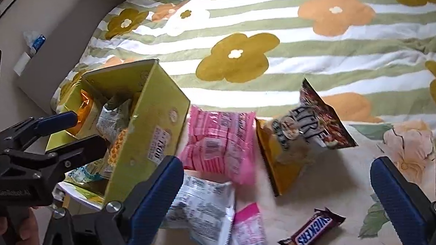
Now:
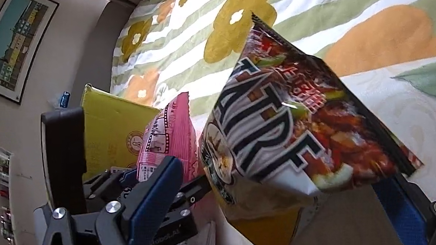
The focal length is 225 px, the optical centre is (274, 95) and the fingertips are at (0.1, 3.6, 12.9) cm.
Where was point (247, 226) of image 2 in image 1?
[280, 167]
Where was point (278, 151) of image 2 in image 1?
[315, 131]
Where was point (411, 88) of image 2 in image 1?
[355, 129]
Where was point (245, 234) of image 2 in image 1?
[277, 172]
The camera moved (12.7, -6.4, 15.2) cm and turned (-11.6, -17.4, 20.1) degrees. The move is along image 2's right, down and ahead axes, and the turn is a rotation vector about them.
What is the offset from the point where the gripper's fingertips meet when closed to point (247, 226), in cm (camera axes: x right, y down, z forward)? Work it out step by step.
Same point in image 1: (280, 167)
Lens distortion: too large to triangulate
Depth ≈ 11.8 cm
Right of the camera ≈ -1.6 cm
Down from the camera ≈ 7.9 cm
From the fingertips = (right, down, depth) - fingertips = (-1.6, 7.9, 11.8) - (0.1, 3.6, 12.9) = (-1.7, 4.3, -1.1) cm
Between the fingers? no
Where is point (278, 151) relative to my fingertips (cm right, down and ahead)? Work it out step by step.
Same point in image 1: (315, 131)
Lens distortion: small
Without the rotation = (315, 131) rotated by (11.6, 17.4, -20.1) degrees = (394, 56)
Parallax in x = 394 - 278 = 116 px
Pixels from centre = 394 - 274 = 120 px
Depth = (focal length × move right - pixels from centre × move ahead) / parallax = (225 × 12.7 - 120 × 15.2) / 116 = (2857.5 - 1824) / 116 = 1033.5 / 116 = 8.9 cm
Right of the camera = (x - centre x) × depth / focal length = (278 - 274) × 8.9 / 225 = 0.2 cm
Down from the camera = (y - centre y) × depth / focal length = (151 - 95) × 8.9 / 225 = 2.2 cm
From the fingertips = (right, down, depth) - fingertips = (0.2, 2.2, 8.9) - (0.1, 3.6, 12.9) = (0.1, -1.4, -4.0) cm
Between the fingers? no
